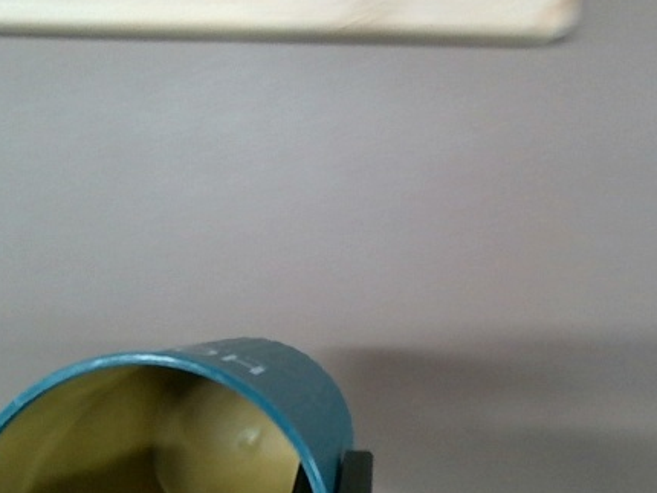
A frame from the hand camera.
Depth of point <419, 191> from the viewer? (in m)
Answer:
0.308 m
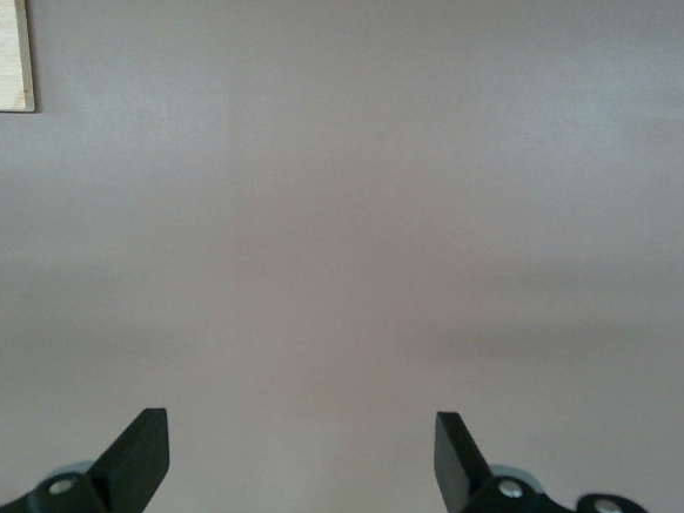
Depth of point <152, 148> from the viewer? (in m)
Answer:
0.546 m
